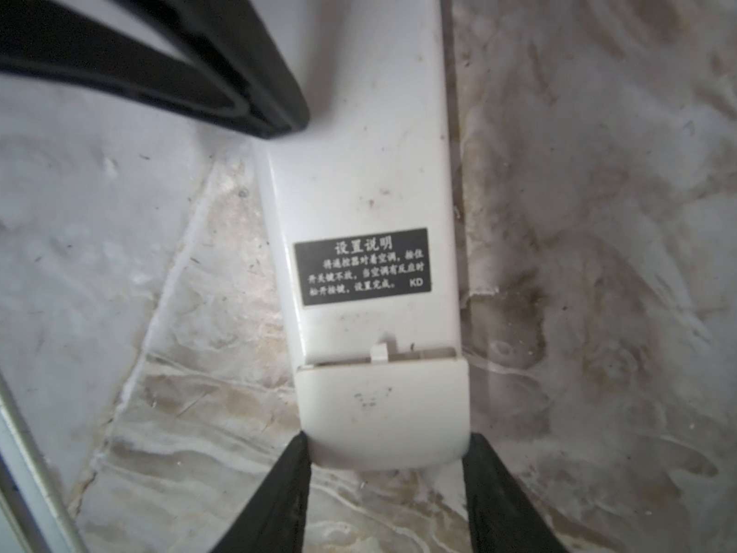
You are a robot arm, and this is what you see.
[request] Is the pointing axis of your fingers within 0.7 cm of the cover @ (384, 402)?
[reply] no
